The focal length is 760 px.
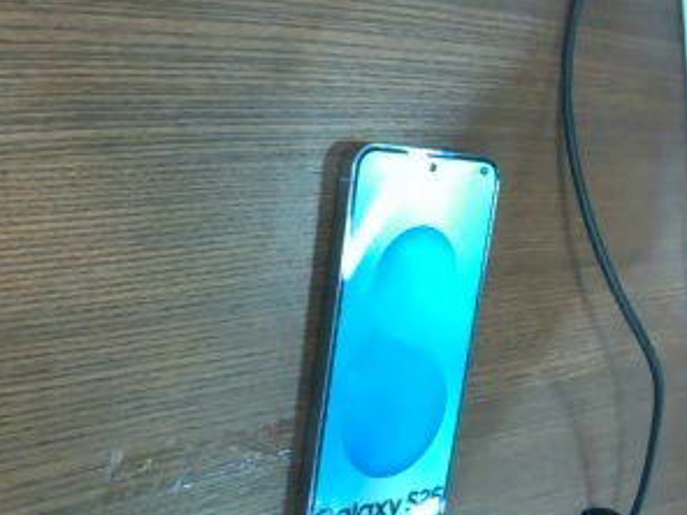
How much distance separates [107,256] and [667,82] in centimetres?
27.7

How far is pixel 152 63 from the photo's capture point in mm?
208

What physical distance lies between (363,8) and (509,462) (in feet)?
0.68

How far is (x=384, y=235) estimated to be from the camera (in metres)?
0.27

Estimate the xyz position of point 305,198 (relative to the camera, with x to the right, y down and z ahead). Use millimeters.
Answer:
(-13, -19, 251)

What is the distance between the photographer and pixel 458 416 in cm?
30.5

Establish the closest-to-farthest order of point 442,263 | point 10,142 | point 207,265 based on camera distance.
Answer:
1. point 10,142
2. point 207,265
3. point 442,263

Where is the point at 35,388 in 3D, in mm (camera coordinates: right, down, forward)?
(-86, 37, 200)

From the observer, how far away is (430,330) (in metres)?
0.29

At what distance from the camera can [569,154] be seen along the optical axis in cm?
33.1

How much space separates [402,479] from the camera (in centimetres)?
29.1

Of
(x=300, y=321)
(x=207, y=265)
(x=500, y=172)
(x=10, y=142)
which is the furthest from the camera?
(x=500, y=172)

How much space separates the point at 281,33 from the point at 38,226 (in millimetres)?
96

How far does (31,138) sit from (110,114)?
0.02m

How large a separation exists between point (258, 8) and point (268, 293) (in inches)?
3.50

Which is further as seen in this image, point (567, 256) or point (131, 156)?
point (567, 256)

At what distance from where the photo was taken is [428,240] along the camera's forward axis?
278mm

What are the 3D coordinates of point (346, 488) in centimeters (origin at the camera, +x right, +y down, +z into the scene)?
(0.1, 8.4, 27.4)

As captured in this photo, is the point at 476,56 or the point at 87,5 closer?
the point at 87,5

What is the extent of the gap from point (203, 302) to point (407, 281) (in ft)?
0.26

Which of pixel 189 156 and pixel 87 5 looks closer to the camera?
pixel 87 5

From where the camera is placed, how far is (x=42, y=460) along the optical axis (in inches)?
8.06

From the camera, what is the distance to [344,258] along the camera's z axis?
0.26 meters
